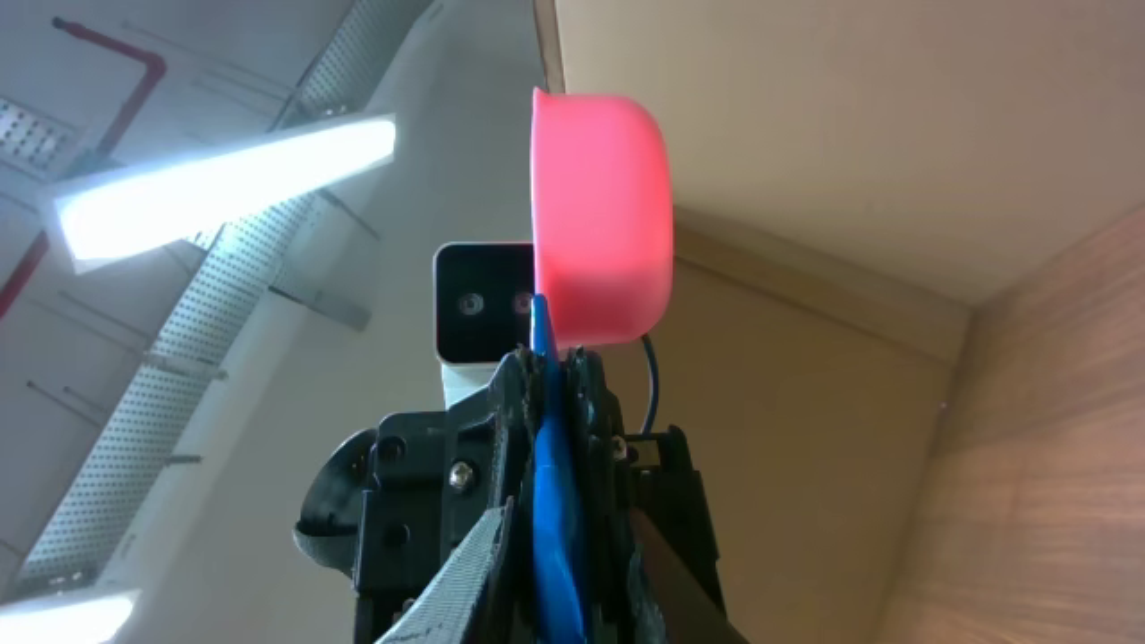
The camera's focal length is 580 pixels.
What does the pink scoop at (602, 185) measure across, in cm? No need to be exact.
About 4 centimeters.
